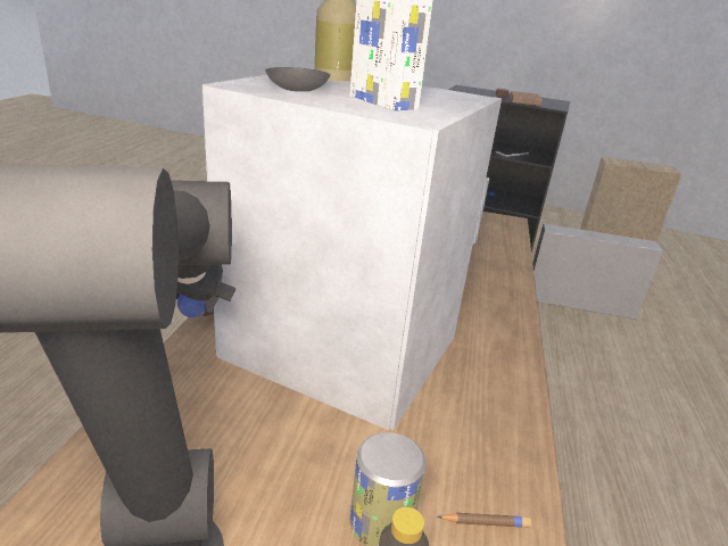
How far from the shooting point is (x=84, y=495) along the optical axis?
62.5 cm

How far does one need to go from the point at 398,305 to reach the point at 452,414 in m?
0.231

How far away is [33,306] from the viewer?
23.3 centimetres

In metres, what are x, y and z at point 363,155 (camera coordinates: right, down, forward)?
(-0.001, -0.133, 0.610)

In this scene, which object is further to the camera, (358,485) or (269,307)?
(269,307)

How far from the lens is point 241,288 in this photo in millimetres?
782

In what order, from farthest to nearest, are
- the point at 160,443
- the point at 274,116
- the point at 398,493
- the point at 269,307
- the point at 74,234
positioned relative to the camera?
the point at 269,307 > the point at 274,116 > the point at 398,493 > the point at 160,443 > the point at 74,234

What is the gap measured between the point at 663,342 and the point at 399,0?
239.4 centimetres

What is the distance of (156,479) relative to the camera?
40.5cm

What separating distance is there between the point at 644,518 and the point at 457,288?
121.9cm

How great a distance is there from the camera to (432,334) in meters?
0.814

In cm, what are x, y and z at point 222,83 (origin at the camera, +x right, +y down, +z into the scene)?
(-18.2, -24.3, 69.4)

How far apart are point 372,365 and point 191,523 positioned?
318 millimetres

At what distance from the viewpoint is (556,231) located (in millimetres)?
2556

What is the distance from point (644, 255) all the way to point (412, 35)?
2.263 meters

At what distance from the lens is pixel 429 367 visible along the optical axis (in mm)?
859

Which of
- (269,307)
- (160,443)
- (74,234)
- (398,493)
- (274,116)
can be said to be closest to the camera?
(74,234)

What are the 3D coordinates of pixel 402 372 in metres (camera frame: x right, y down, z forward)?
(0.050, 0.131, 0.712)

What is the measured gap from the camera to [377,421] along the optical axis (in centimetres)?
76.2

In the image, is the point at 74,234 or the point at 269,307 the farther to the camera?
the point at 269,307

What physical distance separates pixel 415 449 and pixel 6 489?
1.460m

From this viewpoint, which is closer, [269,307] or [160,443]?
[160,443]

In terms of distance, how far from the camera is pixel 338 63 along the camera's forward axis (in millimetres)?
781
